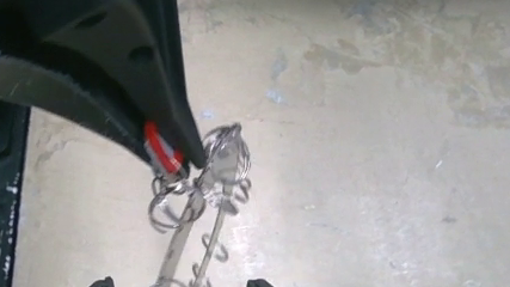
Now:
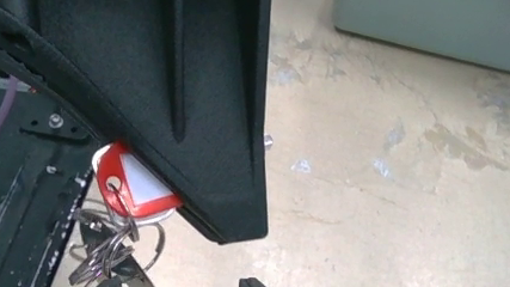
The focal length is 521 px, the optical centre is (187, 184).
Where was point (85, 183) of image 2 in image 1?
[16, 189]
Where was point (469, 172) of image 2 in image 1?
[349, 78]
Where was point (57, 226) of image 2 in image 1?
[2, 234]
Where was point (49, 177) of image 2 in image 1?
out of view
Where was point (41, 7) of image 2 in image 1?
moved
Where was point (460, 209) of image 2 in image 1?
[349, 111]
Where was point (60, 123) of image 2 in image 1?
out of view
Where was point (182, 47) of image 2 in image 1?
moved
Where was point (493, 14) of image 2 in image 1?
out of view
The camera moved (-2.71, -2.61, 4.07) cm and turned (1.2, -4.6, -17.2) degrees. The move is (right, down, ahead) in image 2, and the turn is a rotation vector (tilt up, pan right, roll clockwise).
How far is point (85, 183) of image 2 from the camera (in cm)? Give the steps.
Match in image 1: (16, 189)
Lens distortion: small
Without the rotation = (16, 189) rotated by (-1.2, 4.6, 17.2) degrees = (65, 156)
Disparity in y = 156 - 183 = -27 px
Pixels from centre = 156 - 184 = -28 px
Depth = (focal length × move down - pixels from centre × move ahead) / disparity = (521 × (-2.61) - (-28) × 4.07) / (-27) = (-1359.81 - (-113.96)) / (-27) = -1245.85 / (-27) = 46.1 cm
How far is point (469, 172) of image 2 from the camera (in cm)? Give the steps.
Match in image 1: (349, 78)
Lens distortion: small
Without the rotation = (349, 78) rotated by (-1.2, 4.6, 17.2) degrees = (418, 146)
Disparity in x = 418 - 469 = -51 px
Pixels from centre = 418 - 187 = 231 px
Depth = (focal length × move right - pixels from centre × move ahead) / disparity = (521 × (-2.71) - 231 × 4.07) / (-51) = (-1411.91 - 940.17) / (-51) = -2352.08 / (-51) = 46.1 cm
